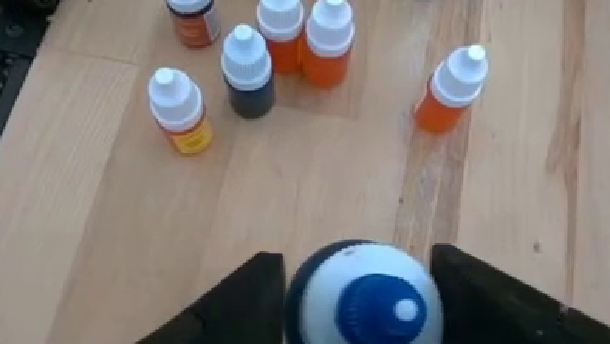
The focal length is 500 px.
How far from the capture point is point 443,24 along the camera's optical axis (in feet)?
0.736

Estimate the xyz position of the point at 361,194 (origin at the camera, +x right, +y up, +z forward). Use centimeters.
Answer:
(2.2, -0.9, 19.9)

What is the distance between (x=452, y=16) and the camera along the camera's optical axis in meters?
0.226

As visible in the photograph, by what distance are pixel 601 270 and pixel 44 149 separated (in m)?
0.224

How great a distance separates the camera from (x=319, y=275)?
0.321 ft

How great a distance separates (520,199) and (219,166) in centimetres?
12.2

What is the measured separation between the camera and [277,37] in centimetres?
18.9

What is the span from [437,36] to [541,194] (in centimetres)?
8.1

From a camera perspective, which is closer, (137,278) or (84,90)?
(137,278)

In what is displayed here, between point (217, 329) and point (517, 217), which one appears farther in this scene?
point (517, 217)

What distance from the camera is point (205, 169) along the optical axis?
0.657ft

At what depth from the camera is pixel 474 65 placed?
0.556 ft

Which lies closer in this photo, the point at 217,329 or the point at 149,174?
the point at 217,329

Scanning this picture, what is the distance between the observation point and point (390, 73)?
8.50 inches

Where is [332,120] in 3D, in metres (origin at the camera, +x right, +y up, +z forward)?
(0.011, 0.021, 0.209)

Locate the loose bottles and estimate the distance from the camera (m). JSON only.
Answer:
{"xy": [251, 51], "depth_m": 0.171}

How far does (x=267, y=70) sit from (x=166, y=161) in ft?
0.186

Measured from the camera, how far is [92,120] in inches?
8.06
